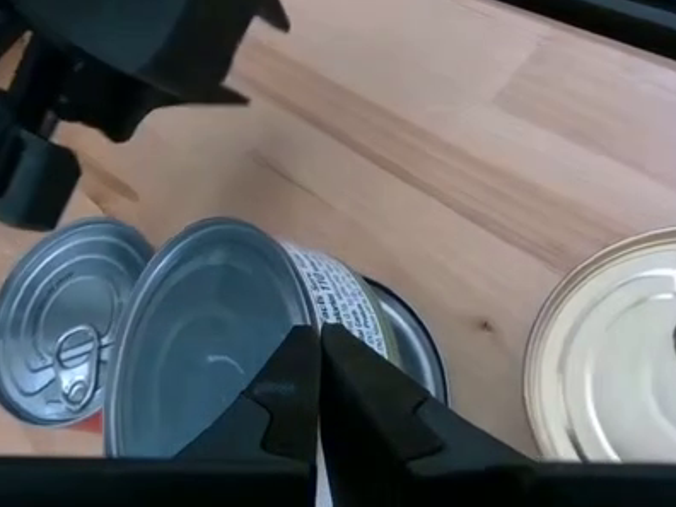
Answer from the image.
Q: Need depth of the spot at pixel x=23, y=410 from the camera. Measure in m. Reply in plain English.
A: Relative to the camera, the spot at pixel x=23, y=410 sits at a depth of 0.198 metres.
Q: Which is farther from the spot the photo was taken from, the spot at pixel x=62, y=367 or the spot at pixel x=226, y=342? Reply in plain English.
A: Of the spot at pixel x=62, y=367 and the spot at pixel x=226, y=342, the one farther from the camera is the spot at pixel x=62, y=367.
Q: Tell me the distance from the viewpoint to the spot at pixel x=644, y=222. Measure in m. Reply in plain English.
A: The spot at pixel x=644, y=222 sits 0.195 metres from the camera.
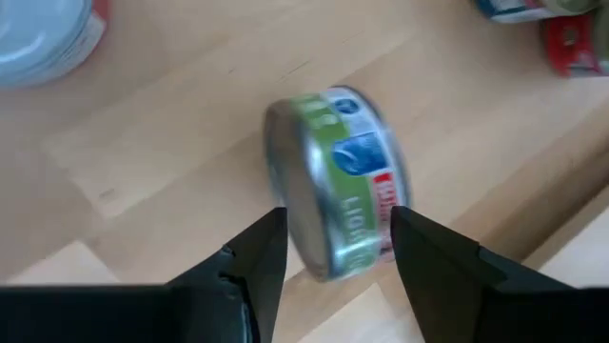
Q: Need depth of the spot at pixel x=529, y=248 from the camera. Measure in m. Reply in plain English.
A: Relative to the camera, the spot at pixel x=529, y=248 sits at a depth of 0.286 metres.
Q: Which is farther from the spot the photo was taken from, the spot at pixel x=244, y=151 or the spot at pixel x=351, y=144? Reply in plain English.
A: Of the spot at pixel x=244, y=151 and the spot at pixel x=351, y=144, the one farther from the camera is the spot at pixel x=244, y=151.
Q: Tell me the distance from the viewpoint to the spot at pixel x=291, y=320. Measure in m. Reply in plain English.
A: The spot at pixel x=291, y=320 sits 0.212 metres from the camera.
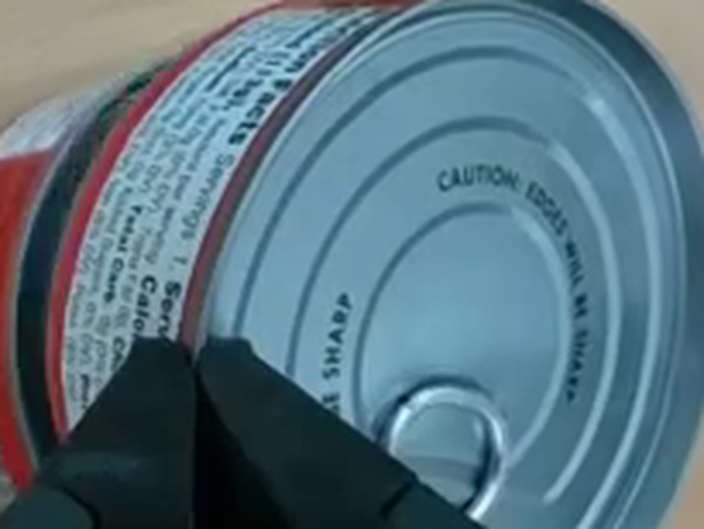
Q: Need depth of the spot at pixel x=255, y=159 from the camera. Measure in m. Reply in plain English.
A: Relative to the camera, the spot at pixel x=255, y=159 sits at a depth of 0.110 metres.
Q: Which is farther from the spot the photo was taken from, the spot at pixel x=166, y=149 or the spot at pixel x=115, y=462? Reply in plain English.
A: Of the spot at pixel x=166, y=149 and the spot at pixel x=115, y=462, the one farther from the camera is the spot at pixel x=166, y=149.
Q: Tell me the distance from the viewpoint to the spot at pixel x=527, y=63. Measure in m. Reply in plain English.
A: The spot at pixel x=527, y=63 sits 0.132 metres from the camera.
